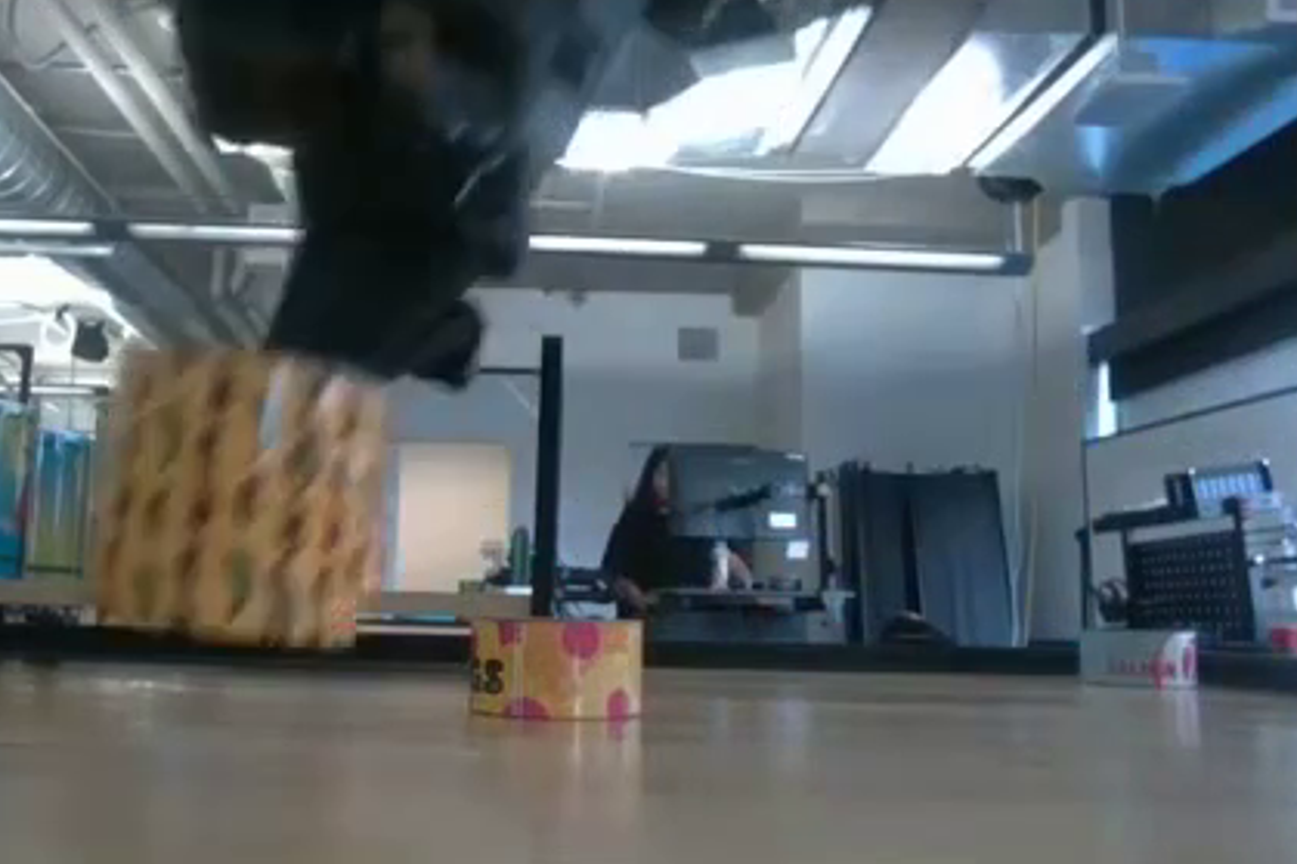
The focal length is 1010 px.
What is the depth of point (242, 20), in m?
0.275
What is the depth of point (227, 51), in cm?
28.5
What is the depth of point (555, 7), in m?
0.209
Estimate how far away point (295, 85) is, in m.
0.295
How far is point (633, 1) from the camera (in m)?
0.316
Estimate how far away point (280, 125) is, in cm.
31.2
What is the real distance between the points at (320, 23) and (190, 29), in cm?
3.5
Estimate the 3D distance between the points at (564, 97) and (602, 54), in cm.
2.5
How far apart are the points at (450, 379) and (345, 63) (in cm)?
12.4
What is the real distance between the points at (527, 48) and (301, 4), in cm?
5.8
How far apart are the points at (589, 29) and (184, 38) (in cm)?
11.4
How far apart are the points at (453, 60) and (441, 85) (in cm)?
0.7
